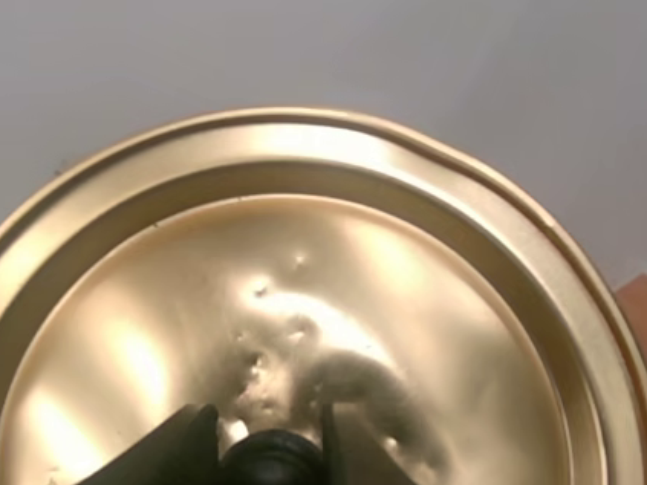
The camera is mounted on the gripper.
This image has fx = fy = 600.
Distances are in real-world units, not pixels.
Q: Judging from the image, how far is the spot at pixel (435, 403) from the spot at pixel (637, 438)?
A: 44 mm
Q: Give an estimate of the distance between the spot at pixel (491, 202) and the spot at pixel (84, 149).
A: 225 mm
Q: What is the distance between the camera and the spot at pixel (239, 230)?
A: 149 mm
